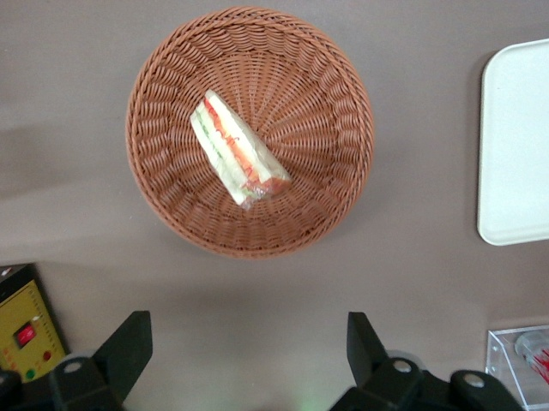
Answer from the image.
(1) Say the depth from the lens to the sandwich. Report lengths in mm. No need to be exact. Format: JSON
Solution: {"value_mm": 349}
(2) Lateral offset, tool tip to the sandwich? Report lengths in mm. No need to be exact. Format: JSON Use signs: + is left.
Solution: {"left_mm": 29}
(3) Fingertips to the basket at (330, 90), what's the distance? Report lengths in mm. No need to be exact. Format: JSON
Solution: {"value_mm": 314}
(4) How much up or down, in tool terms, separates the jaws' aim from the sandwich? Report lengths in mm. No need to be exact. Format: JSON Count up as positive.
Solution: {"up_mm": 84}
